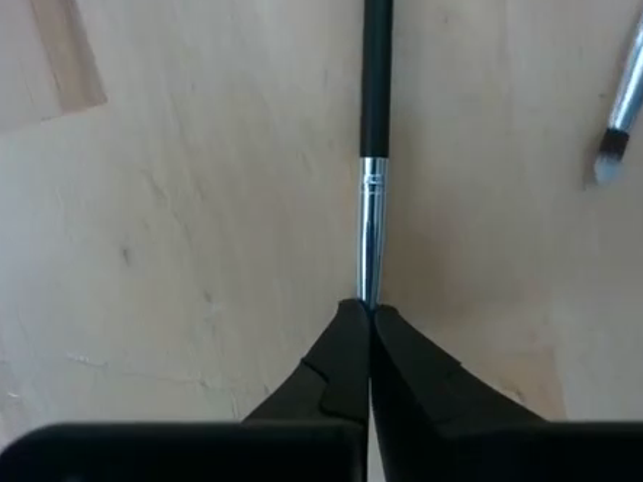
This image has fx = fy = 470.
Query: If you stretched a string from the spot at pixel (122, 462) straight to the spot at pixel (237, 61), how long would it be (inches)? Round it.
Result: approx. 3 inches
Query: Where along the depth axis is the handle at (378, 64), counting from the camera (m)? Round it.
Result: approx. 0.10 metres
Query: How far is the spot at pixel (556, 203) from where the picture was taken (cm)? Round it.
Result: approx. 11 centimetres
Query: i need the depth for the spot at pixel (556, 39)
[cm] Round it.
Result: approx. 10 centimetres
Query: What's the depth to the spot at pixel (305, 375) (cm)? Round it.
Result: approx. 7 centimetres
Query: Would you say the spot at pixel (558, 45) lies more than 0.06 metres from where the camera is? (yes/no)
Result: yes
